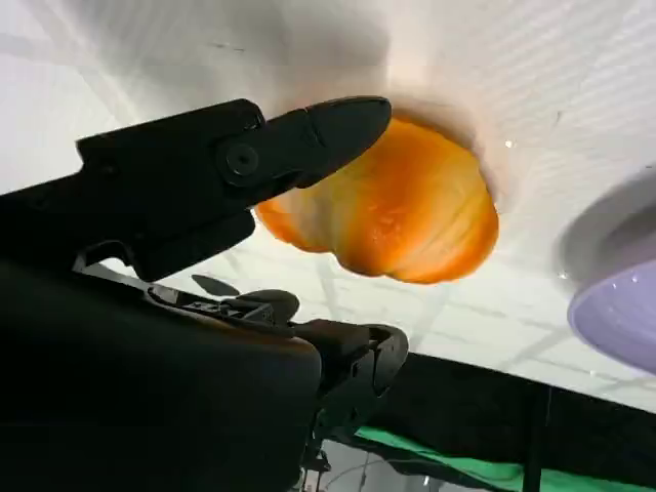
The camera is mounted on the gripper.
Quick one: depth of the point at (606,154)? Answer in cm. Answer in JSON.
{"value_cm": 12.9}
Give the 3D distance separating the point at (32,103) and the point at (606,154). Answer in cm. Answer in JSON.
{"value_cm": 25.7}
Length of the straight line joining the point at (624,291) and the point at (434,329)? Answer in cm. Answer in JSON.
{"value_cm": 18.7}
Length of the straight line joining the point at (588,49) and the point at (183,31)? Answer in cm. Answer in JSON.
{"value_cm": 12.2}
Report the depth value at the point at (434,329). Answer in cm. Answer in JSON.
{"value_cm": 37.2}
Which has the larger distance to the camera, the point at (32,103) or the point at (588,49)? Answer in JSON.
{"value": "point at (32,103)"}
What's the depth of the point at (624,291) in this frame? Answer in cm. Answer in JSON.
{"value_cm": 20.0}
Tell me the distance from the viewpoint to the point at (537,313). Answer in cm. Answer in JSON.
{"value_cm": 26.6}
